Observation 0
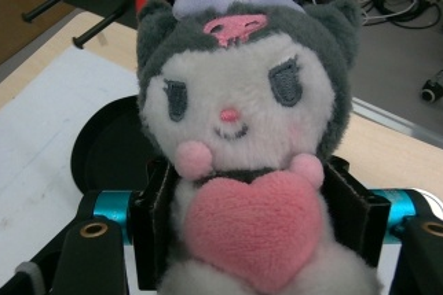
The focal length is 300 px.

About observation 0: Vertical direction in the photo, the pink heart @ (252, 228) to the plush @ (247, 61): up.
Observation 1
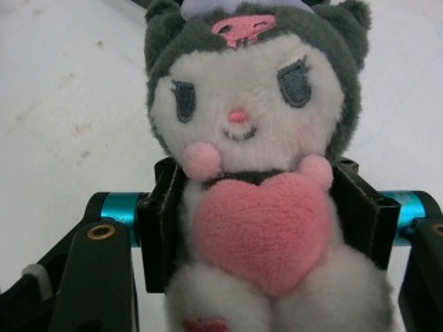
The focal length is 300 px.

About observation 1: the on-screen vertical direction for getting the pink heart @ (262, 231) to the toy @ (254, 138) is up
